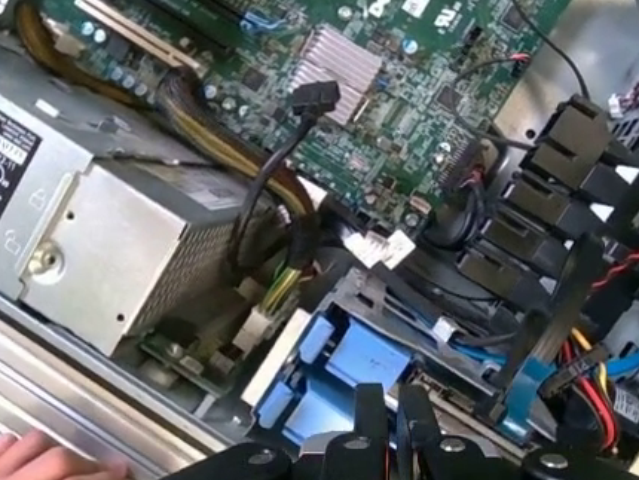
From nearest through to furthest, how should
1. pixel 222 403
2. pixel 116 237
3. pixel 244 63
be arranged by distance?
pixel 116 237, pixel 222 403, pixel 244 63

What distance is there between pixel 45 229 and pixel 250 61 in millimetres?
181

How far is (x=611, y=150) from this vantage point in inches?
10.36

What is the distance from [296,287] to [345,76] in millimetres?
129

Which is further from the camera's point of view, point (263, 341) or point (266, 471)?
point (263, 341)

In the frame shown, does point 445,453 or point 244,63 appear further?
point 244,63

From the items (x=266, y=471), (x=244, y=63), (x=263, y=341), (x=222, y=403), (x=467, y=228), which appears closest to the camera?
(x=266, y=471)

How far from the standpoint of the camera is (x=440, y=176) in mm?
350

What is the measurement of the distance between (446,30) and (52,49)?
22.0 centimetres

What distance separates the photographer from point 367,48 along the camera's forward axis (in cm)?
35.0

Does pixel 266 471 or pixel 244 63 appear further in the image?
pixel 244 63

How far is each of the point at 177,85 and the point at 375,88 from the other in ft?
0.402

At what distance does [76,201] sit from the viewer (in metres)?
0.225

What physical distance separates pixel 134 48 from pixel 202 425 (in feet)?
0.804

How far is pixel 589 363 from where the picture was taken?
17.8cm

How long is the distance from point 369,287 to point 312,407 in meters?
0.079

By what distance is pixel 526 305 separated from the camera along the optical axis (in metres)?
0.273

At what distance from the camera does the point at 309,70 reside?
0.348 meters

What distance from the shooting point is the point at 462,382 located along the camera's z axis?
0.233 meters

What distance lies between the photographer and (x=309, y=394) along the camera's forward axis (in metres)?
0.231

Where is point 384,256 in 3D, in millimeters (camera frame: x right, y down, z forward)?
(33, 8, 299)

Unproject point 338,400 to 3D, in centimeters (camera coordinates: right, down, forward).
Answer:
(0.8, 6.5, 23.6)

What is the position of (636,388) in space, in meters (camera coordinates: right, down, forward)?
(0.138, 0.064, 0.246)
